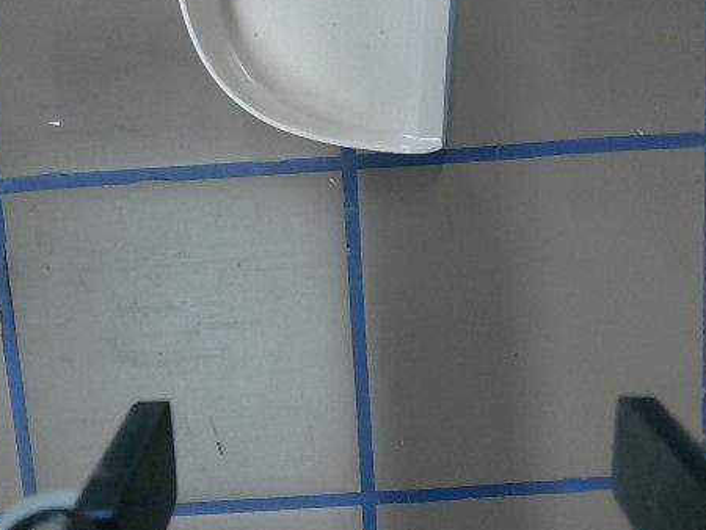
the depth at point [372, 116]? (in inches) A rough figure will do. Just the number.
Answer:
18
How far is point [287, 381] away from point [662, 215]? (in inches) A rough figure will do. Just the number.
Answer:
11
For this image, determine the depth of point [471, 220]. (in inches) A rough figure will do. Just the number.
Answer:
19
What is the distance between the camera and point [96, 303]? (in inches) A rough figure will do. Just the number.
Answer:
19
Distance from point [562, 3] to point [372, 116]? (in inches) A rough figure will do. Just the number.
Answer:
5
